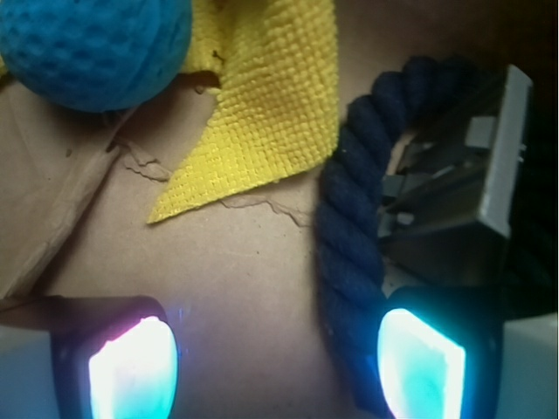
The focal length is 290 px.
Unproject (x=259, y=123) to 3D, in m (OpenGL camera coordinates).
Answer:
(-0.001, 0.023, -0.074)

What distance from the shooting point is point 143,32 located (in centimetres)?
5.1

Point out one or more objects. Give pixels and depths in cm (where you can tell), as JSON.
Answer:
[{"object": "cloth", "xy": [262, 96], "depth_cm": 6.9}, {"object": "ball", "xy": [87, 43], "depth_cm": 4.7}, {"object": "blue rope", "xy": [350, 262]}]

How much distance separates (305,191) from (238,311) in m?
0.040

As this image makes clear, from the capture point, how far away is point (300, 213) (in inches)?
3.37

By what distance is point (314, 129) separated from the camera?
2.81 inches

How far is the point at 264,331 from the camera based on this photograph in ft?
0.253

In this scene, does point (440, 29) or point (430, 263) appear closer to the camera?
point (430, 263)

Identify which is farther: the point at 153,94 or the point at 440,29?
the point at 440,29

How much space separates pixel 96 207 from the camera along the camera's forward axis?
75mm

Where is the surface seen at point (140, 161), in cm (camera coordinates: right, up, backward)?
(-3.4, 1.4, -7.8)

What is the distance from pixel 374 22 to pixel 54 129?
0.107 meters

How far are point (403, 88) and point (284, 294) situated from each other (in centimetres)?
6.8

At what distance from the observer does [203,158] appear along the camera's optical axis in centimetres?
7.8

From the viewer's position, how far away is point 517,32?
8.7 cm

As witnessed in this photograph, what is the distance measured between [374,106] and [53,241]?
89mm

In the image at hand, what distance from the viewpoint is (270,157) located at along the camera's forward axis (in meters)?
0.077
